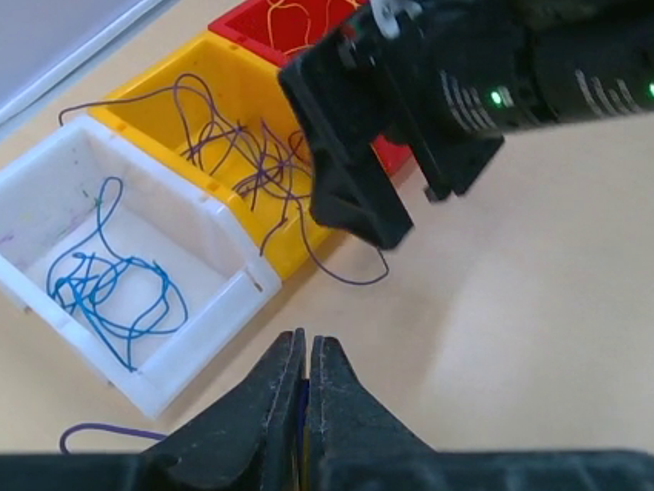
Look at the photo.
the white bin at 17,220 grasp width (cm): 11.8
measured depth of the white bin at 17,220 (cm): 40.8
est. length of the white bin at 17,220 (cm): 18.4
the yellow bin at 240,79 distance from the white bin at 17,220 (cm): 19.4
